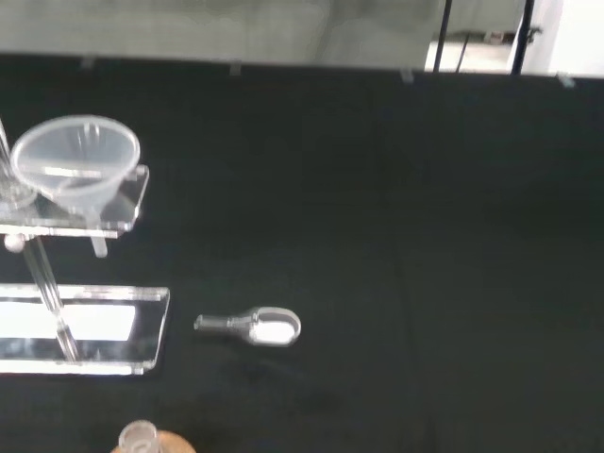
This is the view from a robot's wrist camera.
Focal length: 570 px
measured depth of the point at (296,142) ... 832 millimetres
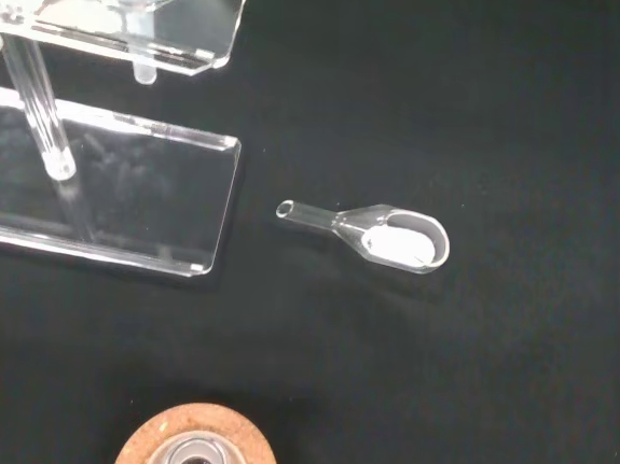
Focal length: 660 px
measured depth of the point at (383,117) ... 450 millimetres
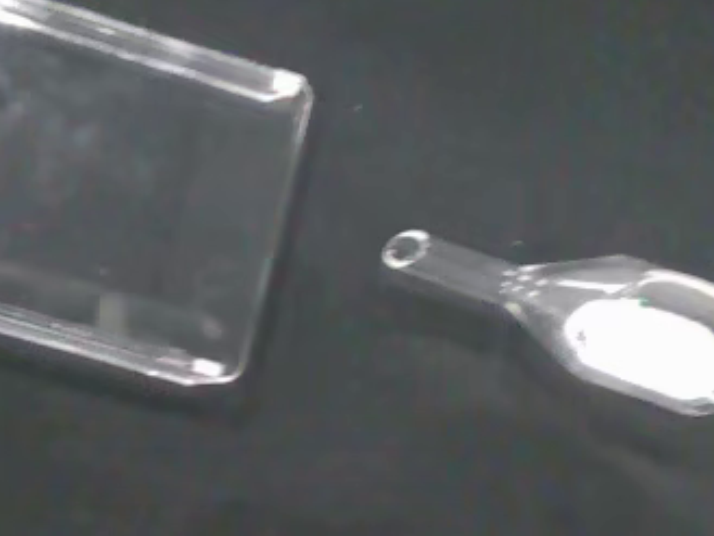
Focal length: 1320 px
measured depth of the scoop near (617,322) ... 369 millimetres
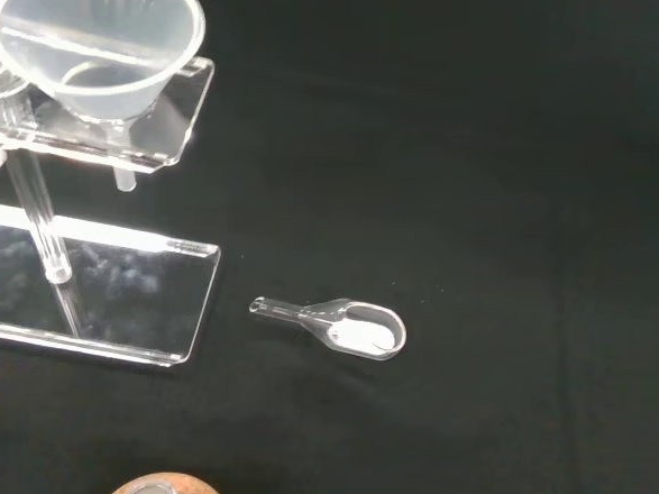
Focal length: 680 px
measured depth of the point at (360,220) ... 532 millimetres
